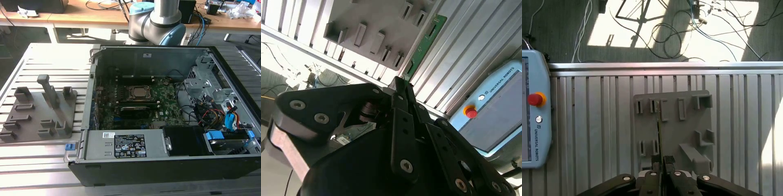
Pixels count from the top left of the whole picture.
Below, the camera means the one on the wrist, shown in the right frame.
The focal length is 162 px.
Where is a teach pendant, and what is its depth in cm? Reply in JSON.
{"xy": [532, 118], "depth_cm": 39.7}
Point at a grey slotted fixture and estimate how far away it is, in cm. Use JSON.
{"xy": [685, 118], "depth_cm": 42.5}
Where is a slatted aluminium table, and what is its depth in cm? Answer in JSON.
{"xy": [595, 135], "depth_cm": 43.8}
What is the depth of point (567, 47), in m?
1.269
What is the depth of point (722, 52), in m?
1.297
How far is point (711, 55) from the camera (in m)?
1.294
